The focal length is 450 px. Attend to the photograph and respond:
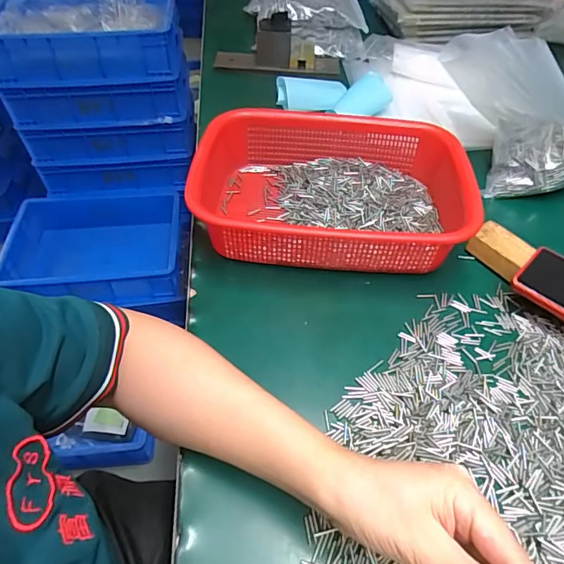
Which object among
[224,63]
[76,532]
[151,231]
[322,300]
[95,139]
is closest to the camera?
[76,532]

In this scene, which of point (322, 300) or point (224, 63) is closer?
point (322, 300)

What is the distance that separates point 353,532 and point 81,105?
106.7cm

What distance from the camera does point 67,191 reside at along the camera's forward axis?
119.2 cm

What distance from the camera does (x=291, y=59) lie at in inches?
29.68

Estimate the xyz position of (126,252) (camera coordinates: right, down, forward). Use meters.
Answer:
(-0.441, -0.084, 1.279)

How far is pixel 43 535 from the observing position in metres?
0.238

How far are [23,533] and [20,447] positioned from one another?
4.2 centimetres

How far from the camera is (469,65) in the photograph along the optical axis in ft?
1.763

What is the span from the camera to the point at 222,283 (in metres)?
0.454

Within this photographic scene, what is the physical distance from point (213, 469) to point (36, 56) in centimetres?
97.5

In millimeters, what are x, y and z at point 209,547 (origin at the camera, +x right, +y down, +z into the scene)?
(-49, 180, 310)

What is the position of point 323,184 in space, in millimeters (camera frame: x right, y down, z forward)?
(49, -115, 525)

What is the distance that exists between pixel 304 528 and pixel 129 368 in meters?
0.167

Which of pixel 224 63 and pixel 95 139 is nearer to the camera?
pixel 224 63

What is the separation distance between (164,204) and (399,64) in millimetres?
746

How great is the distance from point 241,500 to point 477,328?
262 millimetres

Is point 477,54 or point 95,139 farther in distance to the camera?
point 95,139

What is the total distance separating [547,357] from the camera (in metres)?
0.395

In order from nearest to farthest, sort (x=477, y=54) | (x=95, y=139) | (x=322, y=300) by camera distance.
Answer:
(x=322, y=300), (x=477, y=54), (x=95, y=139)

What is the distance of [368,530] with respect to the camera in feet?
0.804

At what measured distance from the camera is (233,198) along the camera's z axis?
53.6 centimetres

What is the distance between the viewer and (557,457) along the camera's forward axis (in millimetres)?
338
